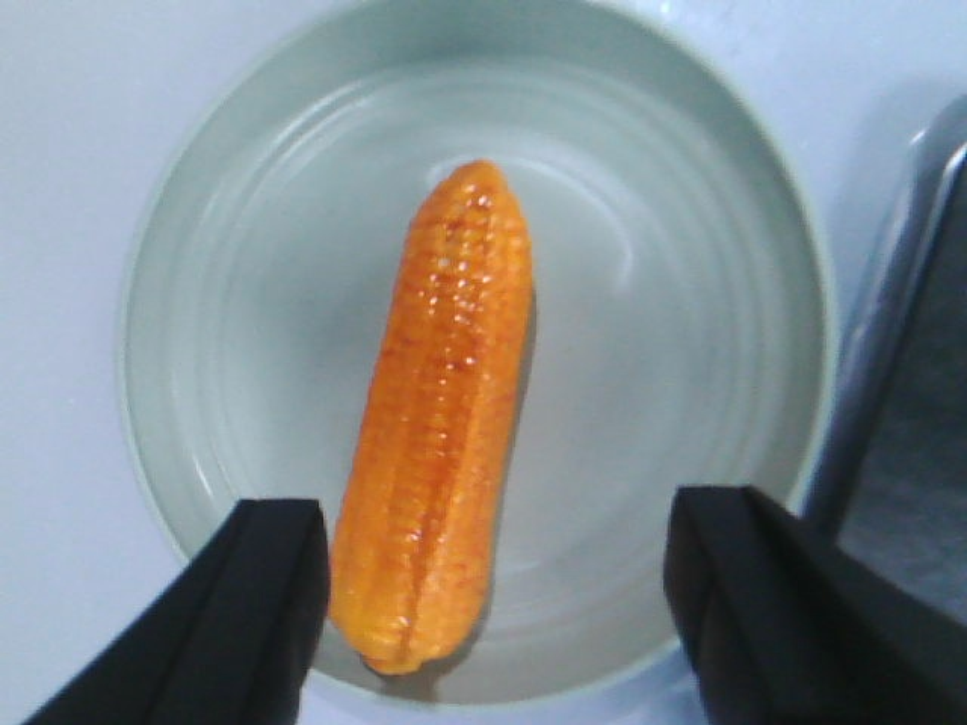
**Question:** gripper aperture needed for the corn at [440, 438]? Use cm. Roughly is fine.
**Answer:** Edge to edge, the corn at [440, 438] spans 4 cm.

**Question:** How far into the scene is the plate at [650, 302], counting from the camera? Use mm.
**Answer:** From the lens, the plate at [650, 302] is about 219 mm away.

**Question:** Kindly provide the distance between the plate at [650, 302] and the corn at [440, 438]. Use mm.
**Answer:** Going straight from the plate at [650, 302] to the corn at [440, 438] covers 77 mm.

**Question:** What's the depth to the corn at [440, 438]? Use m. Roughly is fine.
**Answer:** From the viewpoint of this photo, the corn at [440, 438] is 0.19 m away.

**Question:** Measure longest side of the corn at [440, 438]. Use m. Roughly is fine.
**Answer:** The maximum extent of the corn at [440, 438] is roughly 0.14 m.

